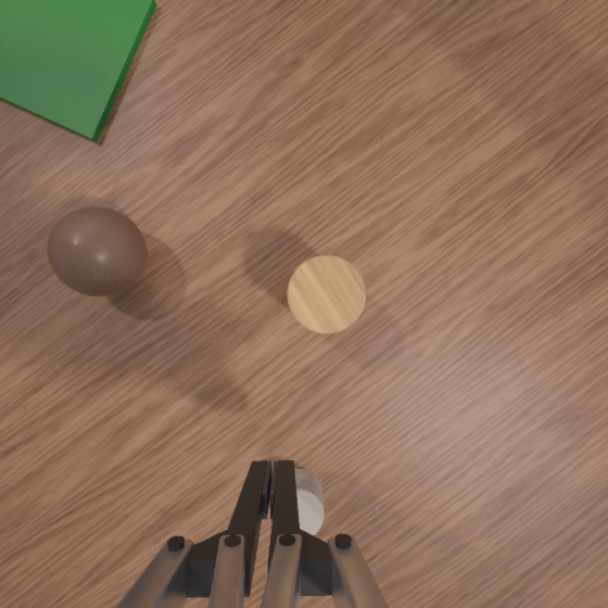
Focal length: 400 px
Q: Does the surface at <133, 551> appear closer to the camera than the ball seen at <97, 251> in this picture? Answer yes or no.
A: no
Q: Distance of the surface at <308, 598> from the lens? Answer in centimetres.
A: about 21.8 cm
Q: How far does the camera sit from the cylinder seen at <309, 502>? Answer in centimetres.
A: about 19.3 cm
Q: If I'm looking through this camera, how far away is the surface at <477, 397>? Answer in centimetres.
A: about 21.6 cm
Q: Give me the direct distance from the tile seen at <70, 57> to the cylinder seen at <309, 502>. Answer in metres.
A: about 0.254 m
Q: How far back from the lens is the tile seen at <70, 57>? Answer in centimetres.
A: about 20.6 cm
